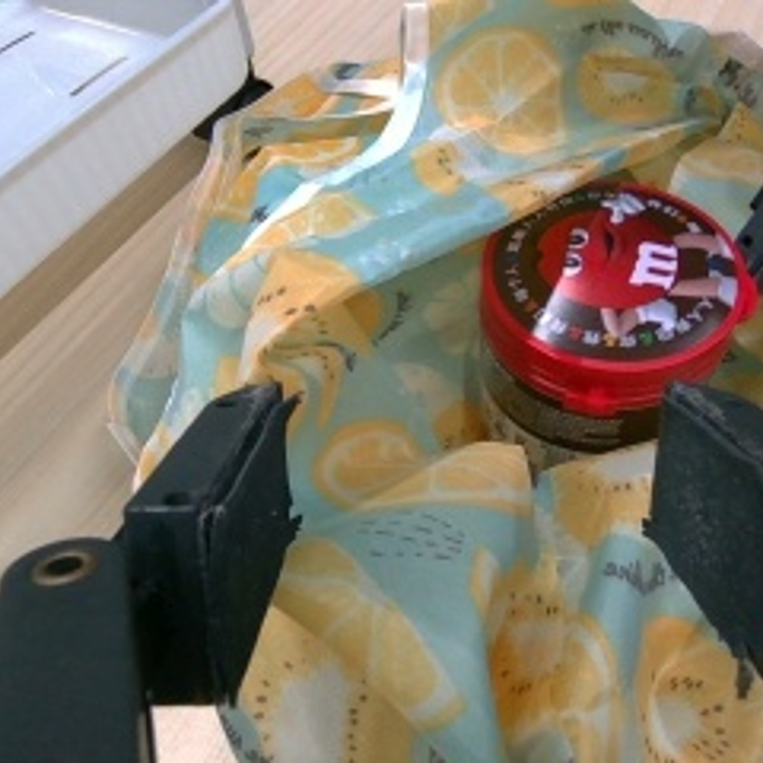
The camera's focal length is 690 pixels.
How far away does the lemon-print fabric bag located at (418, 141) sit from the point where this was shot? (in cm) The lemon-print fabric bag located at (418, 141) sits about 21.0 cm away.
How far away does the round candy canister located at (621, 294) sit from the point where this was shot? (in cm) The round candy canister located at (621, 294) sits about 16.6 cm away.
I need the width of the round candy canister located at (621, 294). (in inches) About 2.6 in.
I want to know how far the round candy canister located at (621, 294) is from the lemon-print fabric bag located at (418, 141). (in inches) Approximately 3.3 in.
